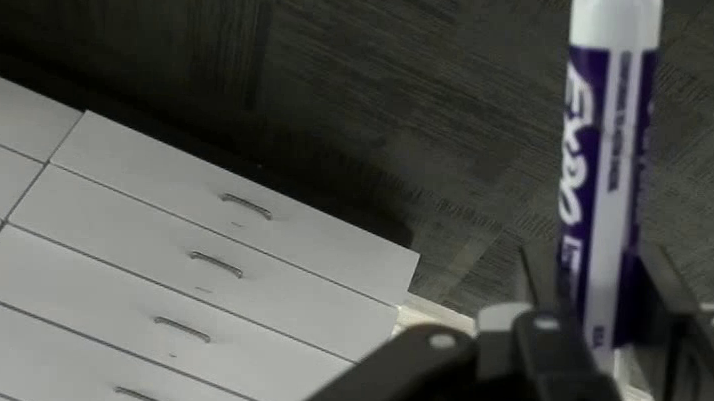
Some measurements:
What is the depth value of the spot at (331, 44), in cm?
133.7 centimeters
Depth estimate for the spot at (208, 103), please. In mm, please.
1618 millimeters
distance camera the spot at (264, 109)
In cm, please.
156.0 centimeters
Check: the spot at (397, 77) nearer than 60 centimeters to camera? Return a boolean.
false
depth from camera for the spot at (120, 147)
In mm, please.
1611 millimeters
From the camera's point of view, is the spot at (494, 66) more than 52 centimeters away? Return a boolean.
true
